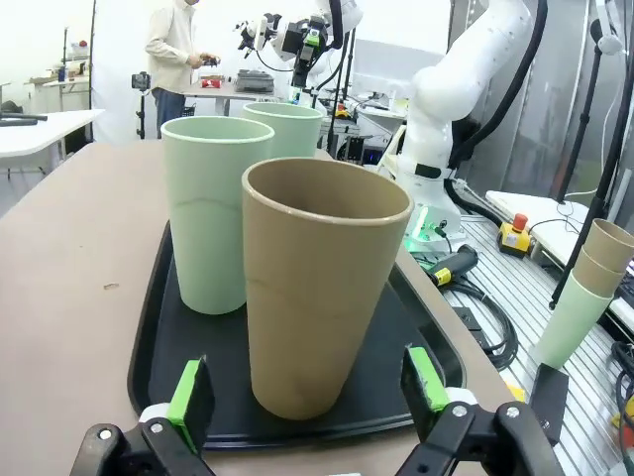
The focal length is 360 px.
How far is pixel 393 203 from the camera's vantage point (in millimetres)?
191

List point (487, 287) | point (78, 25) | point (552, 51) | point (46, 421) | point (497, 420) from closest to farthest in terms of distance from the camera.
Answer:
1. point (497, 420)
2. point (46, 421)
3. point (487, 287)
4. point (552, 51)
5. point (78, 25)

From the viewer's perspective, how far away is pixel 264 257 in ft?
0.530

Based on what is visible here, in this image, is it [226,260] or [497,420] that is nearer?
[497,420]

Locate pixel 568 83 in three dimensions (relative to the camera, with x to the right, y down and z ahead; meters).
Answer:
(2.050, -1.283, 2.143)

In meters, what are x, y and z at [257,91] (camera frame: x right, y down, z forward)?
(-0.324, -0.908, 1.995)

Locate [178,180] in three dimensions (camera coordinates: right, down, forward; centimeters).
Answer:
(-9.3, -4.5, 23.9)

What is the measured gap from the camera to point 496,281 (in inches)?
28.00

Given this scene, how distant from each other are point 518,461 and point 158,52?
2.307m

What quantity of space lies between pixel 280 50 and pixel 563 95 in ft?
8.959

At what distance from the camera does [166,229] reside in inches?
16.13

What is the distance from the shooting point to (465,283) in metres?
0.686

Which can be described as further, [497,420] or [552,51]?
[552,51]

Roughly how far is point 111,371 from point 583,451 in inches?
22.45

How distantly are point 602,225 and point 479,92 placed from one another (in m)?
0.354

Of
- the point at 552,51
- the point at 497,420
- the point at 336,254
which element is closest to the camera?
the point at 497,420

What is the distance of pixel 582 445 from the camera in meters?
0.339

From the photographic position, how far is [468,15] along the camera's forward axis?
318.7 centimetres

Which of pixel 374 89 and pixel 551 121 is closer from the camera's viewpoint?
pixel 374 89

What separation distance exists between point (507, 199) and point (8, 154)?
57.80 inches

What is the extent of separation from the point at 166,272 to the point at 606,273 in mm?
567

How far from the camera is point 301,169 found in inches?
8.34

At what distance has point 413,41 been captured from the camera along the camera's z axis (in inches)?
112.84
